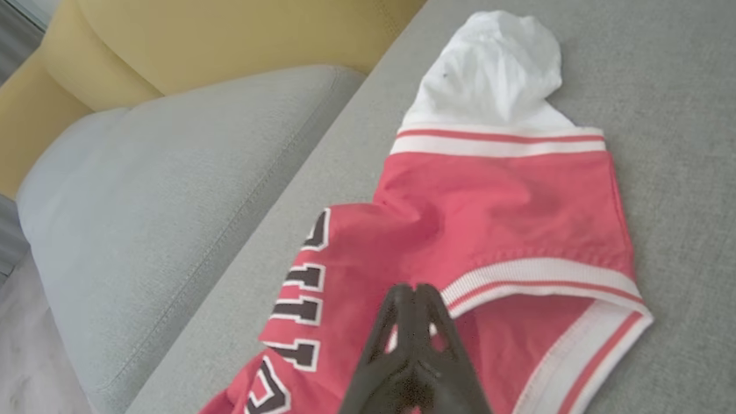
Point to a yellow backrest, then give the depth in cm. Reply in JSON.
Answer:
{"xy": [244, 3], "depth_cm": 73.8}

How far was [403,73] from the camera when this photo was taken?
0.389 m

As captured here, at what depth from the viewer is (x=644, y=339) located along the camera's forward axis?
0.142m

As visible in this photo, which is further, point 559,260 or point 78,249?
point 78,249

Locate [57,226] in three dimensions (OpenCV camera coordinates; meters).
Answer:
(-0.678, 0.045, 0.992)

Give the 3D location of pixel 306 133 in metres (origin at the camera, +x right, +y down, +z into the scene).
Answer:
(-0.078, -0.093, 0.584)

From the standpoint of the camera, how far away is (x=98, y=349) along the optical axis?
512 millimetres

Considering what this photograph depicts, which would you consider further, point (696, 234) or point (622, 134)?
point (622, 134)

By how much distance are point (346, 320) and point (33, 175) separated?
2.300m

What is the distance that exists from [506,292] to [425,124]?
0.102 meters

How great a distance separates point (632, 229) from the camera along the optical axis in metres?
0.169

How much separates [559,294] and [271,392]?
4.87 inches

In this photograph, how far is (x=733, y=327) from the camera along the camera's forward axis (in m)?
0.129

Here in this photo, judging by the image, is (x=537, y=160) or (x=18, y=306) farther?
(x=18, y=306)

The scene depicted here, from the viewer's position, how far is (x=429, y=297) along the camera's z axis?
0.312 feet

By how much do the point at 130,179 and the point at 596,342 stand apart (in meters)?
0.798

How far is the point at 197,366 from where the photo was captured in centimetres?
30.7

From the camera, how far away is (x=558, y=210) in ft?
0.595
